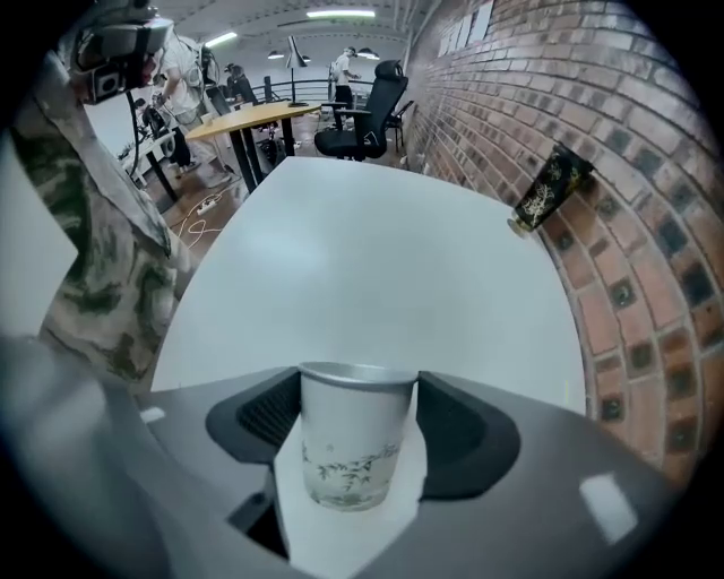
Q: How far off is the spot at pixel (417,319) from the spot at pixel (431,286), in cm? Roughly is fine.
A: around 5 centimetres
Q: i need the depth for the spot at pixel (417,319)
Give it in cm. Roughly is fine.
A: around 17 centimetres
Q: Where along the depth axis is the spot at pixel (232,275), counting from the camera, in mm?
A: around 168 millimetres
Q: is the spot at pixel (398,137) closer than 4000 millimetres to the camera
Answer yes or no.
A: yes
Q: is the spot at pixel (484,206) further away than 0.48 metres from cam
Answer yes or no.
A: no
